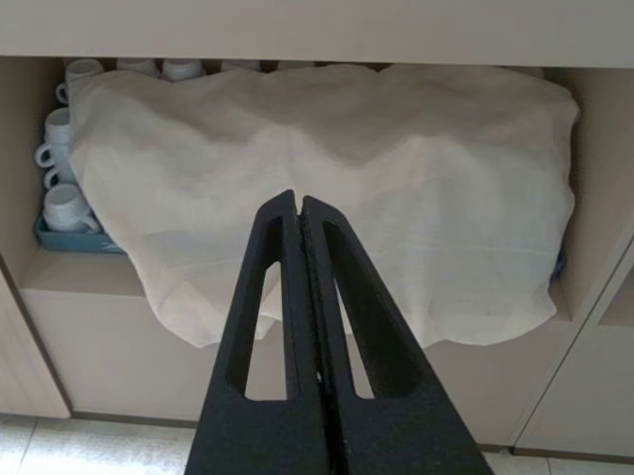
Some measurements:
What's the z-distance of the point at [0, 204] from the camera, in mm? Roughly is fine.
807

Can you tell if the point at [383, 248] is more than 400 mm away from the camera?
yes

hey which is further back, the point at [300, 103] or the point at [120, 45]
point at [300, 103]

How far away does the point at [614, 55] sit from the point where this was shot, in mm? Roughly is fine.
599

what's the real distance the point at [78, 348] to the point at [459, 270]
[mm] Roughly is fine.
610

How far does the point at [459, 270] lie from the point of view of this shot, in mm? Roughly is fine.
865

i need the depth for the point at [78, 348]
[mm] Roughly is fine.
971

